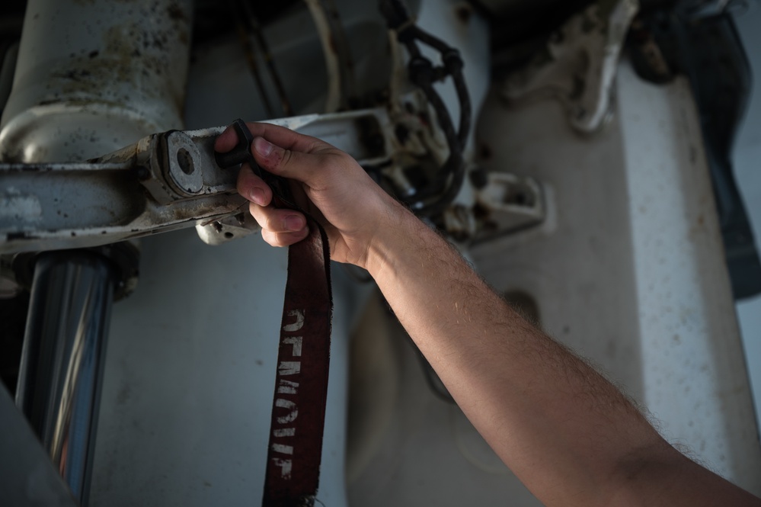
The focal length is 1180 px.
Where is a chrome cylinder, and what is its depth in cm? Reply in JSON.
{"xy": [66, 358], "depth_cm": 117.4}
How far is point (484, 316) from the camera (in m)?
1.102
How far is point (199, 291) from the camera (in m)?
1.367
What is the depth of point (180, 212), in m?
1.088
